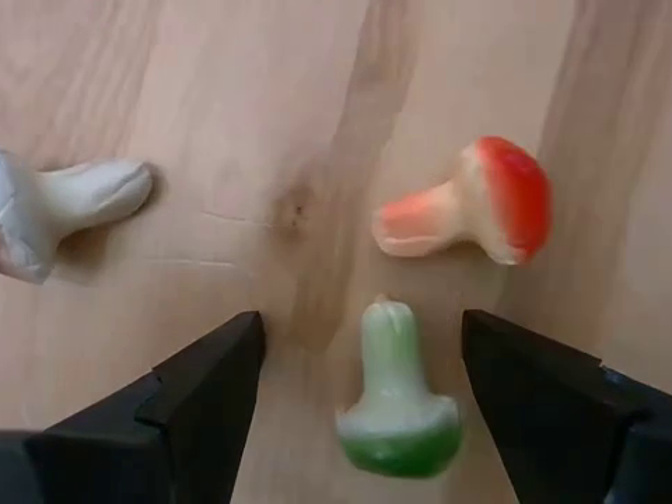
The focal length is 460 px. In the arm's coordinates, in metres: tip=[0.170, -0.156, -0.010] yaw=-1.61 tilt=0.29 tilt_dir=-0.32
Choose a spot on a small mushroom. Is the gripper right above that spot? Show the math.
Small mushroom: at (14, 205)
Going straight down, the gripper lands at: (357, 335)
Error right in the image ≈ -0.067 m
Error up in the image ≈ 0.031 m
Image right, in the arm's axes = (cos(yaw), sin(yaw)) = (cos(-1.61), sin(-1.61)) = (-0.039, -0.999)
Image up, in the arm's axes = (-sin(yaw), cos(yaw)) = (0.999, -0.039)
Move = error right × image right + error up × image up = -0.067 × (-0.039, -0.999) + 0.031 × (0.999, -0.039) = (0.034, 0.066) m
New position = tip + move = (0.170, -0.156) + (0.034, 0.066) = (0.204, -0.090) m
Distance to move = √(0.034² + 0.066²) = 0.074 m
Lined up (within 0.02 m)? 0.074 ≥ 0.02, so no
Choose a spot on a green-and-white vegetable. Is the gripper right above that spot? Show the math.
Green-and-white vegetable: at (401, 426)
Going straight down, the gripper lands at: (357, 335)
Error right in the image ≈ 0.004 m
Error up in the image ≈ -0.012 m
Image right, in the arm's axes = (cos(yaw), sin(yaw)) = (cos(-1.61), sin(-1.61)) = (-0.039, -0.999)
Image up, in the arm's axes = (-sin(yaw), cos(yaw)) = (0.999, -0.039)
Move = error right × image right + error up × image up = 0.004 × (-0.039, -0.999) + (-0.012) × (0.999, -0.039) = (-0.012, -0.004) m
New position = tip + move = (0.170, -0.156) + (-0.012, -0.004) = (0.158, -0.160) m
Distance to move = √((-0.012)² + (-0.004)²) = 0.013 m
Lined up (within 0.02 m)? 0.013 < 0.02, so yes
